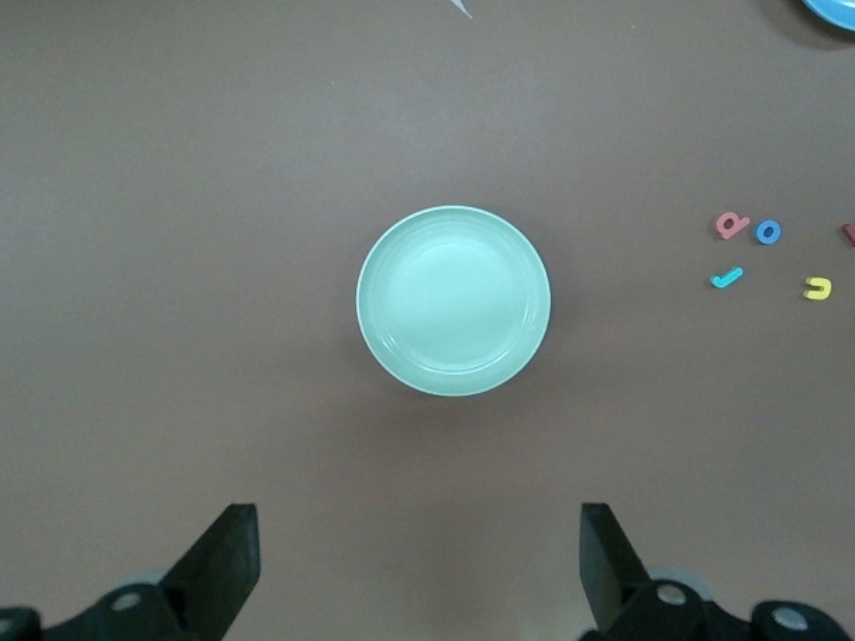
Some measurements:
> fingers -> the green plate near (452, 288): lateral, vertical, depth (inches)?
right by 0.3 inches, then up by 1.9 inches, then forward by 16.4 inches
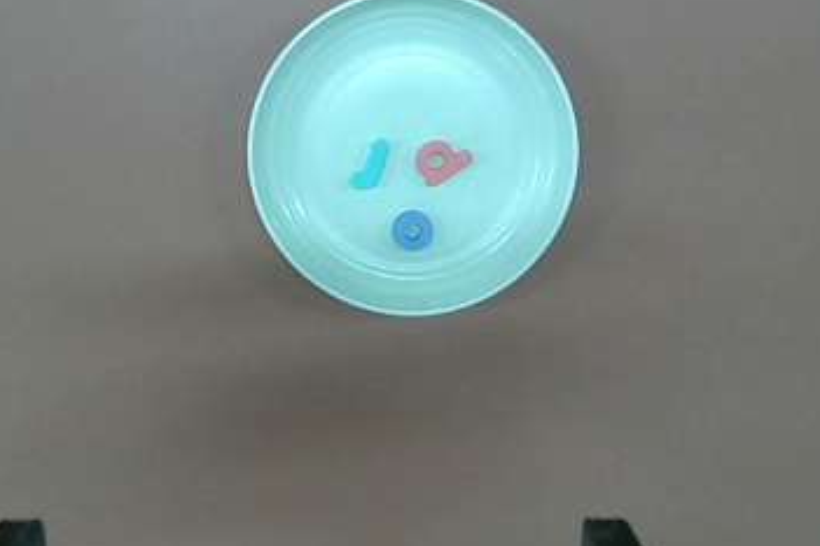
> fingers -> the green plate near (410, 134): lateral, vertical, depth (inches)?
right by 1.2 inches, then up by 2.6 inches, then forward by 15.8 inches
